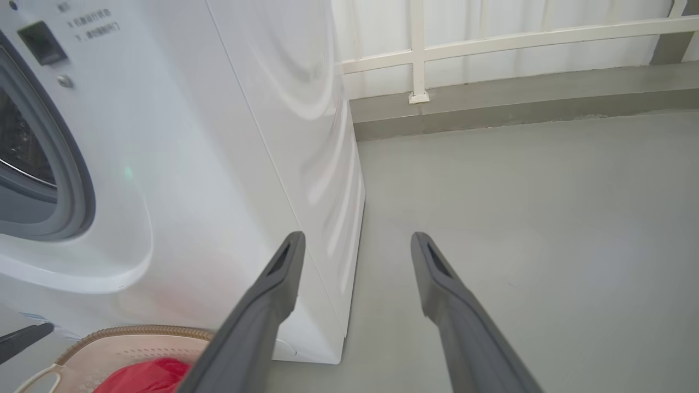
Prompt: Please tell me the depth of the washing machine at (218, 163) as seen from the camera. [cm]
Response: 17.6

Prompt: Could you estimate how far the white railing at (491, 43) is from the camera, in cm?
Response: 83.2

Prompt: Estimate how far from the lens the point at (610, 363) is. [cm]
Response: 34.1

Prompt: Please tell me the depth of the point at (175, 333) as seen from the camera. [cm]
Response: 37.1

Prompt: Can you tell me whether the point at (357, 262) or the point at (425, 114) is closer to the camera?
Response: point at (357, 262)

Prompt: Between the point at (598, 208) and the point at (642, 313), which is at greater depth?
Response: point at (598, 208)

